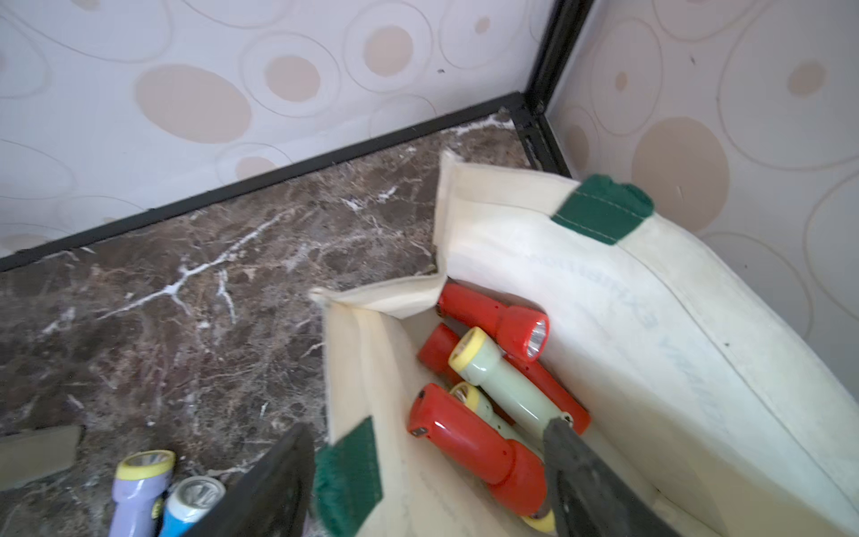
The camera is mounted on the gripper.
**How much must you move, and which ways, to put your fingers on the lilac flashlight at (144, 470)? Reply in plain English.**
Move the gripper 11.5 inches left, 8.8 inches down and 4.9 inches forward.

